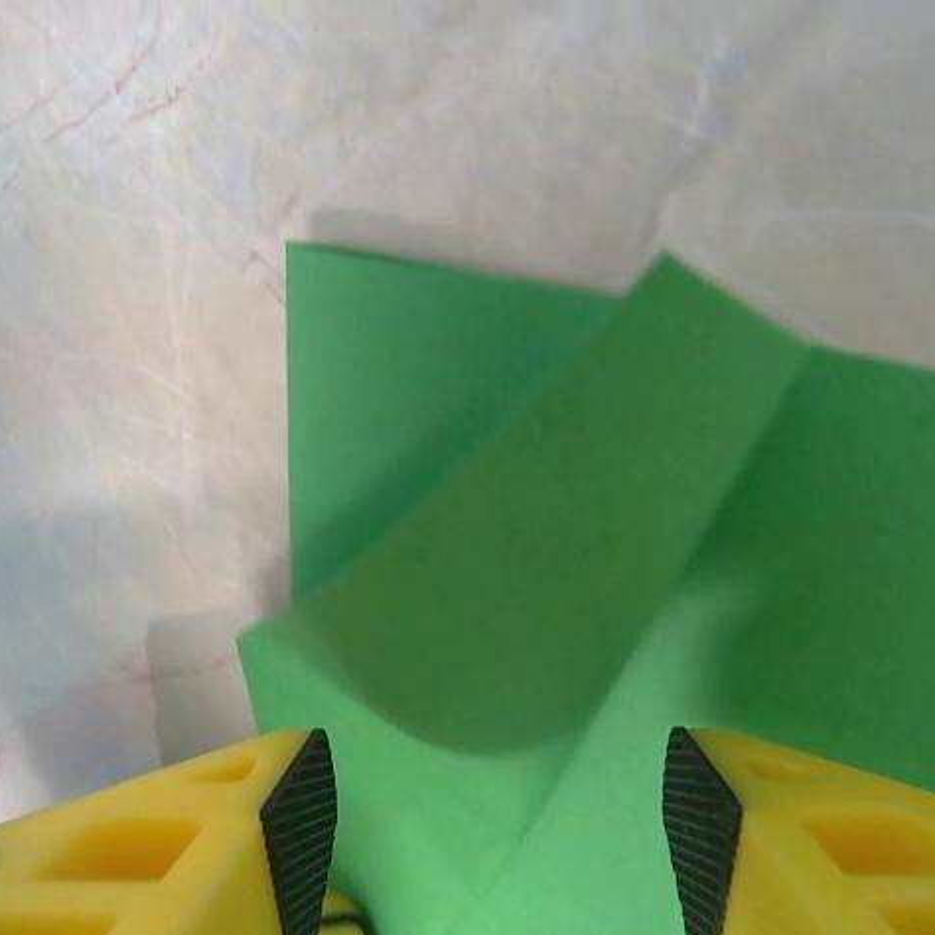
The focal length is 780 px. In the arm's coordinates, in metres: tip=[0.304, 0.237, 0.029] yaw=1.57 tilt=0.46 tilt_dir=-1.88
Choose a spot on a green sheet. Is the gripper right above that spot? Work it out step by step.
Green sheet: pixel (713, 521)
Going straight down, the gripper lands at: (513, 745)
Gap right in the image ≈ 0.022 m
Gap up in the image ≈ 0.033 m
Image right, in the arm's axes = (cos(yaw), sin(yaw)) = (cos(1.57), sin(1.57)) = (0.001, 1.000)
Image up, in the arm's axes = (-sin(yaw), cos(yaw)) = (-1.000, 0.001)
Move = gap right * image right + gap up * image up = 0.022 * (0.001, 1.000) + 0.033 * (-1.000, 0.001) = (-0.033, 0.022) m
Target = tip + move = (0.304, 0.237) + (-0.033, 0.022) = (0.271, 0.259) m
Length of the move = sqrt((-0.033)^2 + 0.022^2) = 0.040 m
Lined up (within 0.02 m)? 0.040 >= 0.02, so no
